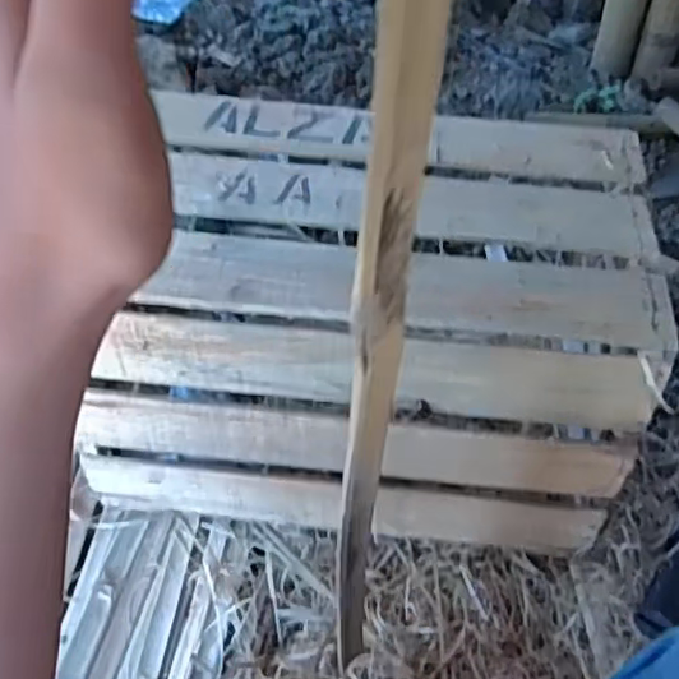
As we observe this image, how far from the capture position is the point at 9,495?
20.6 centimetres

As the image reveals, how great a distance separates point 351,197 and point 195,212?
0.508ft

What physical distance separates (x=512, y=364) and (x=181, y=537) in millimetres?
487

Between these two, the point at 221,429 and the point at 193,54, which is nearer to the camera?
the point at 221,429

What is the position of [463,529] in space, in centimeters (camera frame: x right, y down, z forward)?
(14.3, 21.9, 90.2)

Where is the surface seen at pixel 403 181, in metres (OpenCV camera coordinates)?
(0.026, -0.063, 0.321)

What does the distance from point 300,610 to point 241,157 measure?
513mm

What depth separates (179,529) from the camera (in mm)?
960

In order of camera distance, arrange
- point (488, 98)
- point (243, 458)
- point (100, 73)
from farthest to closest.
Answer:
point (488, 98) > point (243, 458) > point (100, 73)

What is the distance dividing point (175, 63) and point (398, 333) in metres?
1.34

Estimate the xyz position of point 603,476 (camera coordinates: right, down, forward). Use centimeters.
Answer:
(26.1, 13.7, 78.3)

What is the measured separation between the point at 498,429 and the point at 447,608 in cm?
23.0

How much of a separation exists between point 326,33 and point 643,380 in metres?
1.28

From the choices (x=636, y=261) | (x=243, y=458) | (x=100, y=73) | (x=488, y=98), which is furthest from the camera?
(x=488, y=98)

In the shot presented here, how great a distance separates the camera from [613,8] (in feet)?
5.19

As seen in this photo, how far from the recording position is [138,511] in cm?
97.9

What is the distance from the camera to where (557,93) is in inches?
62.22

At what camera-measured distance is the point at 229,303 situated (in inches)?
27.78

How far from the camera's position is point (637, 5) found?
1567mm

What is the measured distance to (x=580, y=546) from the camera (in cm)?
87.9

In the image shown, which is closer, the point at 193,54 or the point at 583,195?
the point at 583,195

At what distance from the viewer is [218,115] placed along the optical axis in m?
0.89

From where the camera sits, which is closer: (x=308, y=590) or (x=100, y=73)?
(x=100, y=73)
